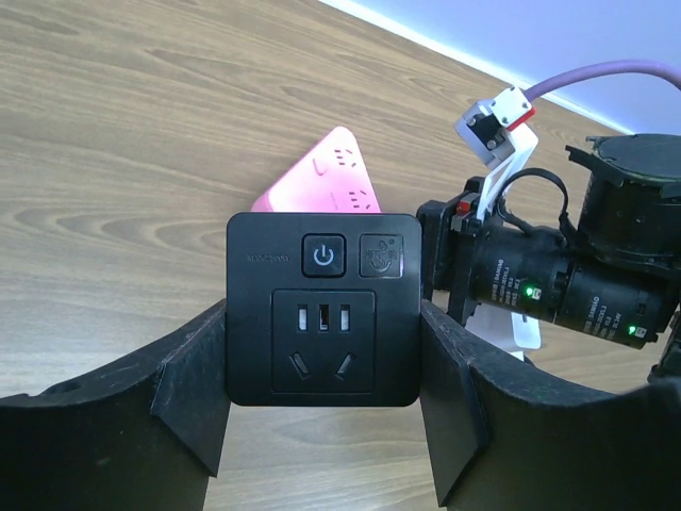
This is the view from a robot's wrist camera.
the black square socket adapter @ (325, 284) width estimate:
6cm
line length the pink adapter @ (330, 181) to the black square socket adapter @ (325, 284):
24cm
